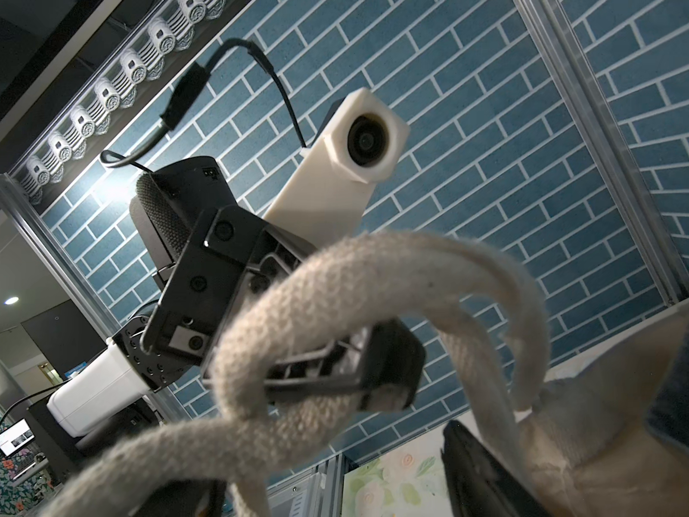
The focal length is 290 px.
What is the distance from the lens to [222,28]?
0.546 metres

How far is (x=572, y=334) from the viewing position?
0.602 m

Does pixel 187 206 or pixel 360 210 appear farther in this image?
pixel 187 206

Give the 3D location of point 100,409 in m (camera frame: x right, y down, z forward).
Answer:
(-0.235, 0.135, 0.262)

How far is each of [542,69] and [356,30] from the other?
1.080 feet

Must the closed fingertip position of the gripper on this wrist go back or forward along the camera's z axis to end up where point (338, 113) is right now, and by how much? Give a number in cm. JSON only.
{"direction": "forward", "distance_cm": 3.0}

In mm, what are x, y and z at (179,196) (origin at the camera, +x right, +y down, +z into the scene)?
(-97, -33, 168)

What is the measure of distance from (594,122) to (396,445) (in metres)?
0.702

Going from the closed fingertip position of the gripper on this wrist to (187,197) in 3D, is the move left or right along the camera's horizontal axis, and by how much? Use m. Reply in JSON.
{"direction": "left", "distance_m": 0.087}

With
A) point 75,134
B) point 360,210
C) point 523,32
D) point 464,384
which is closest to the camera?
point 464,384

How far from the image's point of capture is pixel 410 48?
53.8 centimetres

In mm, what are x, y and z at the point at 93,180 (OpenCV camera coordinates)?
(-545, -157, 612)

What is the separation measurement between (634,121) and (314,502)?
0.861 meters

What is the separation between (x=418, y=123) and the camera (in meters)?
0.557

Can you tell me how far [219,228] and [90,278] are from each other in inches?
30.58

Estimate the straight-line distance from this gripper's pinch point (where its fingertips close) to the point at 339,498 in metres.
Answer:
0.624

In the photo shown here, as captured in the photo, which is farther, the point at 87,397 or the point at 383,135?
the point at 87,397

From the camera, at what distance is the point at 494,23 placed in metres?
0.525

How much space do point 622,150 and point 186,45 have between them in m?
0.794

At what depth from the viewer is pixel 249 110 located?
1.855ft

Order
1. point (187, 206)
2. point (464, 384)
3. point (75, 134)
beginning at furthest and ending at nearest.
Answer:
point (75, 134) → point (187, 206) → point (464, 384)

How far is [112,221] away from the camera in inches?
24.60

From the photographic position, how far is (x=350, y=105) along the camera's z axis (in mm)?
121

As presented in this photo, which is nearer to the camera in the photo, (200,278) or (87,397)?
(200,278)

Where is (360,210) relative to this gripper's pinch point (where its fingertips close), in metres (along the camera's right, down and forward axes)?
(0.013, -0.075, 0.047)

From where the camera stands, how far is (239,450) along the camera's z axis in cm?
5.9

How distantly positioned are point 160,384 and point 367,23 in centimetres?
60.4
